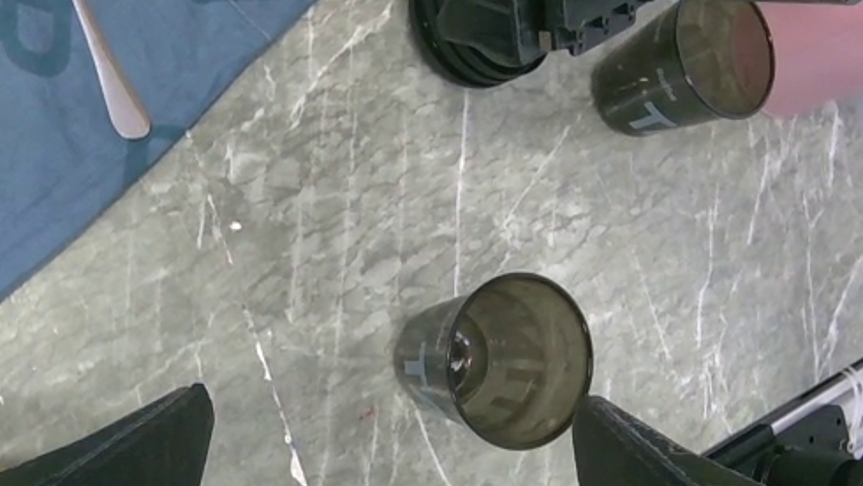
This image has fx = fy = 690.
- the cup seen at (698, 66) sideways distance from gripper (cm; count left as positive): -17.3
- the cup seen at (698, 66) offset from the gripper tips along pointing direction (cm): 30.8
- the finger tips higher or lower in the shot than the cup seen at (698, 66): lower
